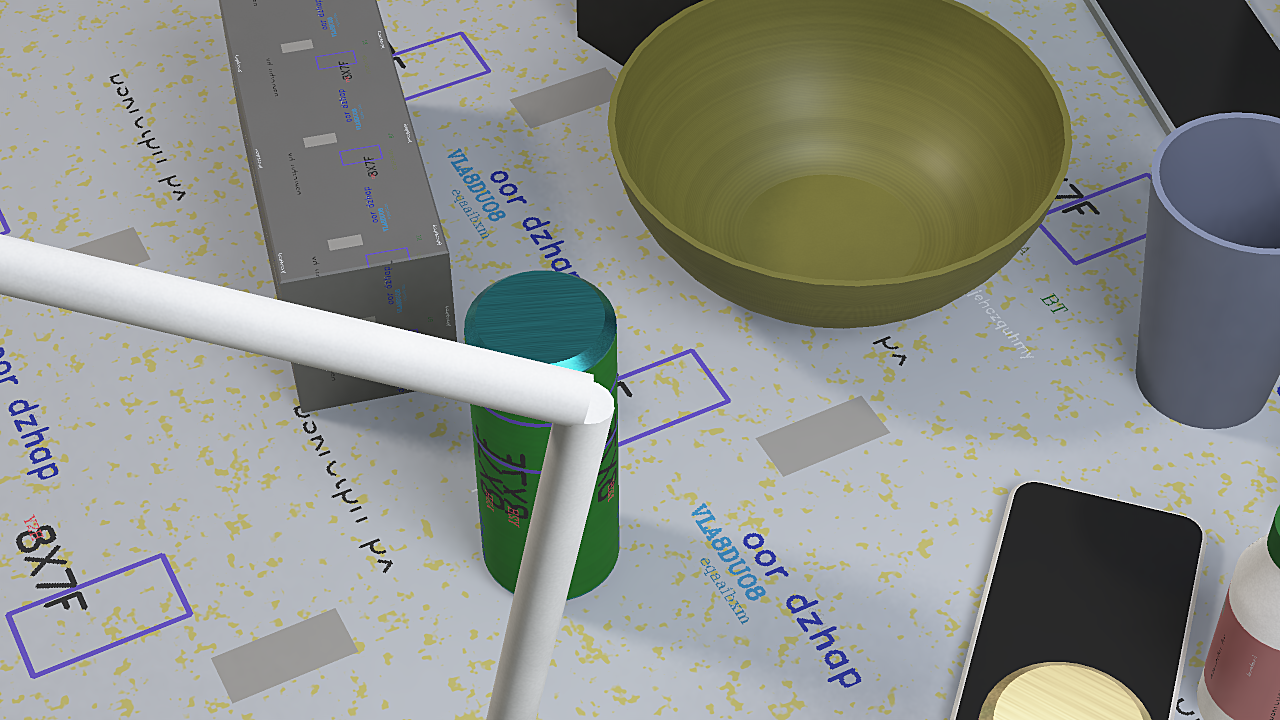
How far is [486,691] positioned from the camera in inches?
33.45

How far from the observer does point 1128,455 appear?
3.038 ft

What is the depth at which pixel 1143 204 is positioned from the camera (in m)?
1.024

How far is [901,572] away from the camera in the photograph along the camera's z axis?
0.886 m

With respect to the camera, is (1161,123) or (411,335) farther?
(1161,123)

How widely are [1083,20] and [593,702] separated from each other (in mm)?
456

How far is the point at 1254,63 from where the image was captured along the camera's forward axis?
3.532 feet

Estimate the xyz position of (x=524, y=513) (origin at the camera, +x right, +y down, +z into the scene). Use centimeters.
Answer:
(-4.2, 5.6, 83.4)

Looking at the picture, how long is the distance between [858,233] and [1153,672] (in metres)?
0.253

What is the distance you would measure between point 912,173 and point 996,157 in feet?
0.139

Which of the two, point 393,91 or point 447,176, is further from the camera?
point 447,176

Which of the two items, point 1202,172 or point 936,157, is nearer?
point 1202,172

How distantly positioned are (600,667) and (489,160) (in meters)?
0.283

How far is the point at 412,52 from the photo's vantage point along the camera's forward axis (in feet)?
3.593

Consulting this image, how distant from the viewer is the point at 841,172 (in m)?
1.032

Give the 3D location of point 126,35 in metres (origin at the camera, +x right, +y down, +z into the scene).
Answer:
(-0.247, -0.156, 1.104)

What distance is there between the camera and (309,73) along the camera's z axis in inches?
38.04
